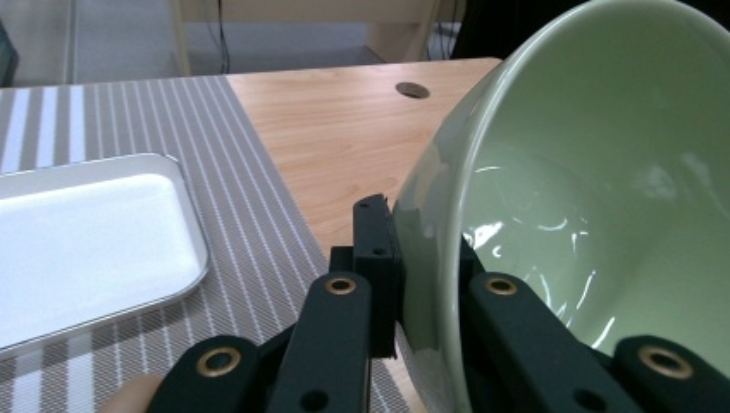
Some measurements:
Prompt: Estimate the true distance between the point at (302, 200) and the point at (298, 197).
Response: About 0.2 inches, straight-line.

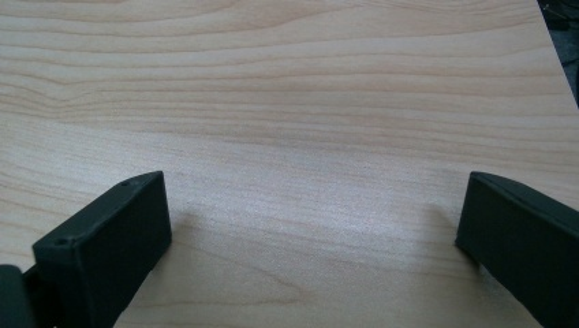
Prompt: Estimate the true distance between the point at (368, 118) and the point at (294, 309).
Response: About 2.9 inches, straight-line.

